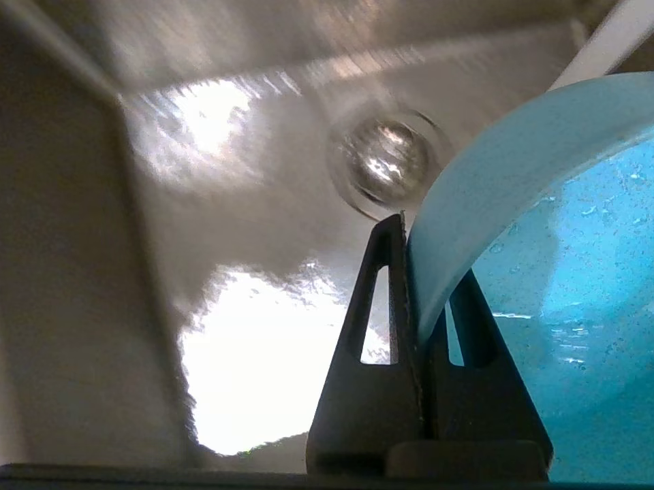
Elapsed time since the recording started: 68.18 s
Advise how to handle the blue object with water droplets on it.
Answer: Grip its rim firmly and keep it steady, since it is wet and could slip.
Estimate how far from the lens the surface at <597, 418> is. Answer in m. A rough figure will do.
Answer: 0.14 meters
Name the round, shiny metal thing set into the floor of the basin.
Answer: A sink drain
Figure out whether the surface at <131, 432> or the surface at <154, 238> is nearer the camera.
Answer: the surface at <131, 432>
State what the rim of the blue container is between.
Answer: The black gripper fingers
How far away from the viewer does the drain seen at <386, 159> sit? Answer in m. A rough figure will do.
Answer: 0.44 meters
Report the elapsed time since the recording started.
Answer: The elapsed time since the recording started is 68.18 s.
How far into the scene is the surface at <592, 207>, counting from the camera? Answer in m. A rough figure will do.
Answer: 0.13 meters
